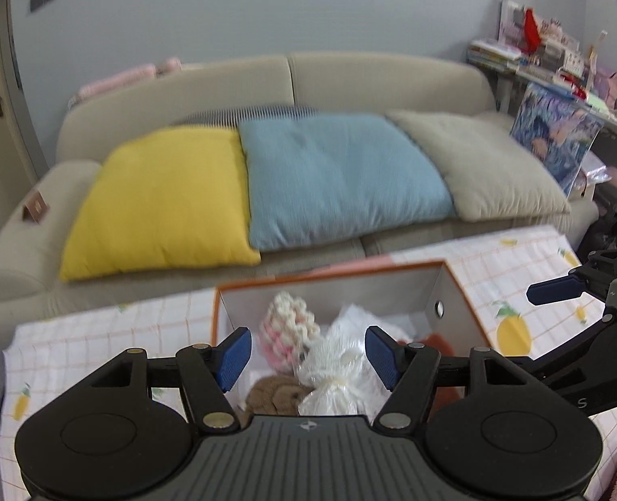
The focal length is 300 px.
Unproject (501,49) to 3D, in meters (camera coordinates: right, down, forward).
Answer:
(0.933, -0.990, 0.984)

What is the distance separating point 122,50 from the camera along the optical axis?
863 mm

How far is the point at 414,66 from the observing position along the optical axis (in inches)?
41.05

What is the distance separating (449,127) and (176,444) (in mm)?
884

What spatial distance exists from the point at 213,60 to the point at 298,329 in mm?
1174

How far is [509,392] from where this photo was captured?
5.9cm

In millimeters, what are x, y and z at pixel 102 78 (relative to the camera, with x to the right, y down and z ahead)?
(-885, -753, 908)

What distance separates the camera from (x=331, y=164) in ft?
1.901

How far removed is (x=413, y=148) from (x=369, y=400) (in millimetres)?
576

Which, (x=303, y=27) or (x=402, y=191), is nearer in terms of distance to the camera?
(x=402, y=191)

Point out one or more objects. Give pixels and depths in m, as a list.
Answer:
- beige fabric sofa [371,77]: 1.033 m
- blue ribbed cushion [343,174]: 0.562 m
- tan fuzzy plush [279,393]: 0.287 m
- yellow square cushion [162,202]: 0.506 m
- cream-and-pink crocheted knit toy [289,327]: 0.339 m
- beige cushion [496,166]: 0.600 m

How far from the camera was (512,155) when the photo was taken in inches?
25.71

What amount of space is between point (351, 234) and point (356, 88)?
77.8cm

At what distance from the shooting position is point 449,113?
1145 mm

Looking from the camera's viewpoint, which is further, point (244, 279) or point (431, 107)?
point (431, 107)

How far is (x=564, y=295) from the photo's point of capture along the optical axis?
165 mm

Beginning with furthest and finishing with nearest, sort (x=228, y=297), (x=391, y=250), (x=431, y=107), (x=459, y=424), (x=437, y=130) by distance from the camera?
(x=431, y=107), (x=437, y=130), (x=391, y=250), (x=228, y=297), (x=459, y=424)

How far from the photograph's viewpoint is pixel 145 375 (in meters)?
0.073
